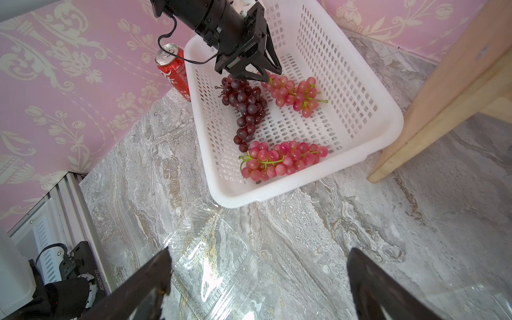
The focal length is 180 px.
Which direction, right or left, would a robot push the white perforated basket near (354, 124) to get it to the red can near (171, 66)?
left
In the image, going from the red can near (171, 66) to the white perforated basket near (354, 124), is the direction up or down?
down
